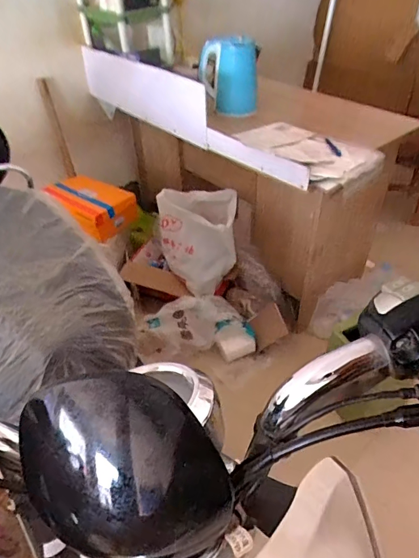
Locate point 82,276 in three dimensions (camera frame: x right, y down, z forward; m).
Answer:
(-0.251, -0.005, 0.807)

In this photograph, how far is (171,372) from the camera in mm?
350

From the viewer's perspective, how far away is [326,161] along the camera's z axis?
3.839ft

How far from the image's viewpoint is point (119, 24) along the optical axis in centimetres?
143.4

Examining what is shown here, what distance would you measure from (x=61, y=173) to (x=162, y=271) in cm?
62.2

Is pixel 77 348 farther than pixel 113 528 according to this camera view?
Yes

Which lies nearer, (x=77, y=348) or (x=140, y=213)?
(x=77, y=348)

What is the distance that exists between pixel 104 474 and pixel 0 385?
507 millimetres

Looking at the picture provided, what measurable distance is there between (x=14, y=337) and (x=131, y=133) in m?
1.398

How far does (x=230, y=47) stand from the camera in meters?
1.318

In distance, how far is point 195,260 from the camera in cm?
156.1

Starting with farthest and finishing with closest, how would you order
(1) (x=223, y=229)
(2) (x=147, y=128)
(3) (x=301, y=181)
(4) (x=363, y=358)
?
(2) (x=147, y=128)
(1) (x=223, y=229)
(3) (x=301, y=181)
(4) (x=363, y=358)

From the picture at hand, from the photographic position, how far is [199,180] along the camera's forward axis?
1.921m

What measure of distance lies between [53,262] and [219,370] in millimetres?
926

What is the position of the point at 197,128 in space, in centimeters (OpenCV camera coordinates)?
(-3.9, -49.0, 134.0)

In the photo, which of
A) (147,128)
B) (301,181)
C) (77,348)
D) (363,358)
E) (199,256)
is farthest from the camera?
(147,128)

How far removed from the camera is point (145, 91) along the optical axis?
1487mm

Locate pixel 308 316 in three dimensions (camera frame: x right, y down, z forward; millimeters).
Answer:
(390, 146, 1626)

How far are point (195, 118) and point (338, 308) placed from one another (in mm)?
874

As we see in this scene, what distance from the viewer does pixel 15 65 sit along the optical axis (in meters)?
1.545

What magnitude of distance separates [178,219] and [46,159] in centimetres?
67.3

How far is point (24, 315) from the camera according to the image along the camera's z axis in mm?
724

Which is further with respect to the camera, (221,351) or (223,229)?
(221,351)
